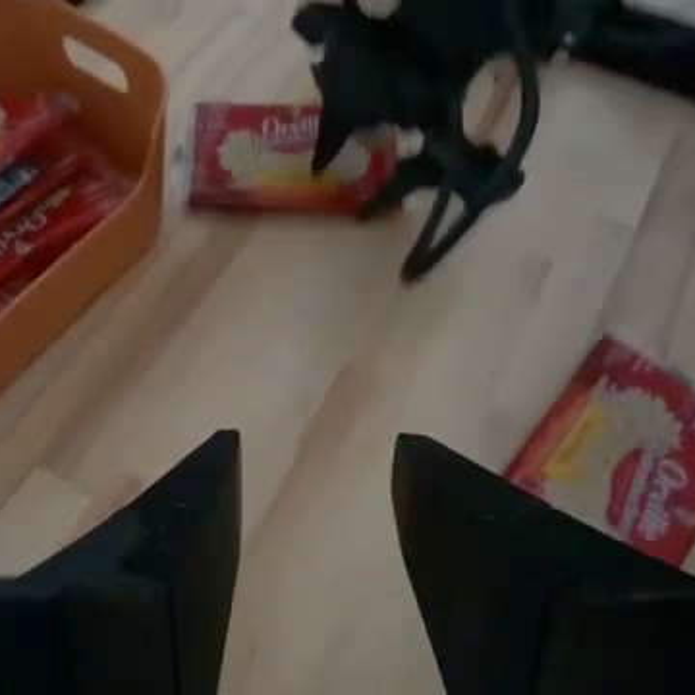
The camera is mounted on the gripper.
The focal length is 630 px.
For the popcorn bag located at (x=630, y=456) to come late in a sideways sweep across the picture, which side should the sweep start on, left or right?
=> left
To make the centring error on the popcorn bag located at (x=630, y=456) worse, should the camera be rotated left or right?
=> left
